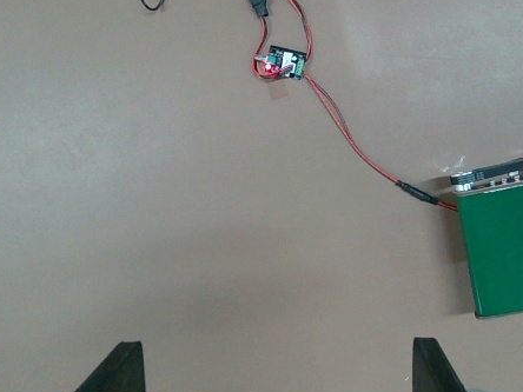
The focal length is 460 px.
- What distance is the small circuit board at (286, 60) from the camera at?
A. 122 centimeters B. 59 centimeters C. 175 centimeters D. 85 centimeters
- B.
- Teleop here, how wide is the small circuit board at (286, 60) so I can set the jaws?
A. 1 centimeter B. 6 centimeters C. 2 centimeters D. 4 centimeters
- D.
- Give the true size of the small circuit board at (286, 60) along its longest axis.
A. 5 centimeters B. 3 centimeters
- A.
